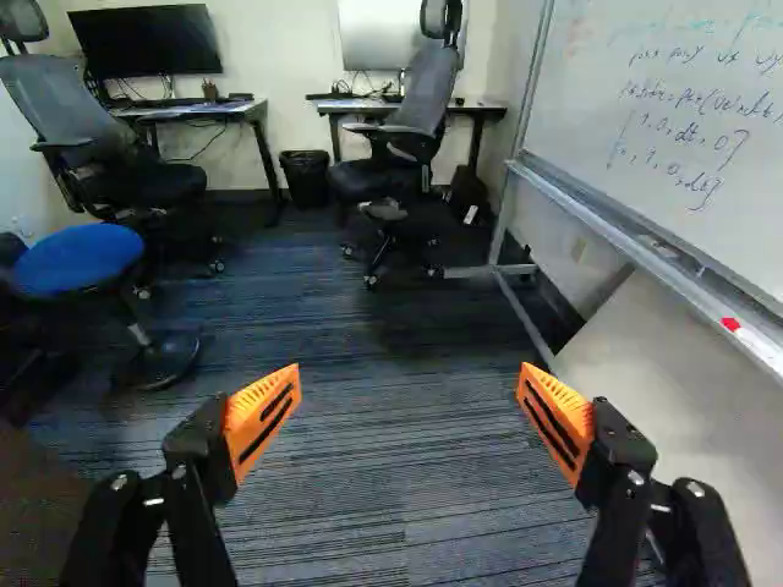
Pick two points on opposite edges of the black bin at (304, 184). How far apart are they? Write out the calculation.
Physical span ≈ 43.2 cm
Endpoints: (304, 151), (304, 208)
Span in pixels = 208 - 151 = 57 px
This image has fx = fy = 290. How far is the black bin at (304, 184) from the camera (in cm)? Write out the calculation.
Distance from the camera = focal length * physical span / span in pixels = 290 * 43.2 / 57 = 219.8 cm
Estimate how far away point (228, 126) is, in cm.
222.0
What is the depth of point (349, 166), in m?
1.55
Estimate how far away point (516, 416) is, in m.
1.07
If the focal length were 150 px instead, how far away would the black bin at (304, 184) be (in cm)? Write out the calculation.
Distance from the camera = focal length * physical span / span in pixels = 150 * 43.2 / 57 = 113.7 cm
